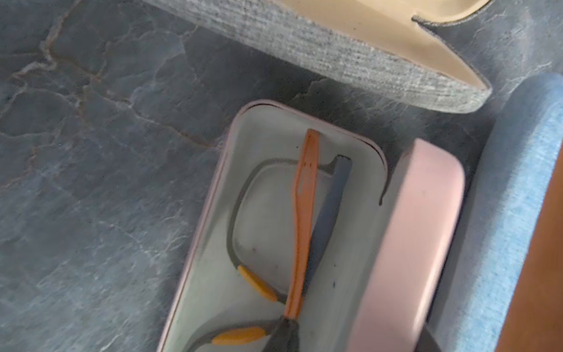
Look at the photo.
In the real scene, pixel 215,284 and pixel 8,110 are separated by 0.097 m, point to point.
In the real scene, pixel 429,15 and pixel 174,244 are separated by 0.142 m, point to point.
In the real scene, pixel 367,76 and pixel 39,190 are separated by 0.129 m, point to point.
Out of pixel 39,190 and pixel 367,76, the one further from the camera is pixel 39,190.
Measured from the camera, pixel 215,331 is 0.155 m away.
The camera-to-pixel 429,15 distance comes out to 0.130 m.
